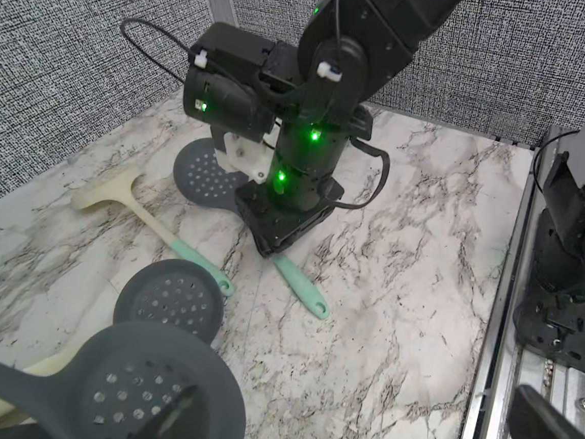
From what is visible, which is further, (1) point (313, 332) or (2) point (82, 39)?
(2) point (82, 39)

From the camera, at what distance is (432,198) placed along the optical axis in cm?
46.5

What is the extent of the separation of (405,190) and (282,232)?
0.221 m

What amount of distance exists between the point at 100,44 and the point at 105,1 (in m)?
0.067

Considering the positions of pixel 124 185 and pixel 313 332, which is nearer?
pixel 313 332

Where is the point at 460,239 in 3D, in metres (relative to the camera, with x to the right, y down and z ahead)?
(0.220, 0.025, 0.414)

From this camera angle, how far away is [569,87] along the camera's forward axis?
1.578 feet

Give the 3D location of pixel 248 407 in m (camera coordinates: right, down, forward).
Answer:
(-0.037, 0.165, 0.339)

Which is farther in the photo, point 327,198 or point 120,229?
point 120,229

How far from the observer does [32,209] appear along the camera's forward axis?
0.565 meters

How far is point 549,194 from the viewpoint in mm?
291

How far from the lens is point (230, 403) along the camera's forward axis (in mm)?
232

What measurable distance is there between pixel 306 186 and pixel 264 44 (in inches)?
4.39

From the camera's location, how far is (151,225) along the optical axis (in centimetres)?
48.6

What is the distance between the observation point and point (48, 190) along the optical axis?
0.590 metres

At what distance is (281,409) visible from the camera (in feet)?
1.089

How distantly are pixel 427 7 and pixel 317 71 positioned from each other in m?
0.075

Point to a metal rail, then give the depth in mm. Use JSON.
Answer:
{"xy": [501, 319], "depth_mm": 341}
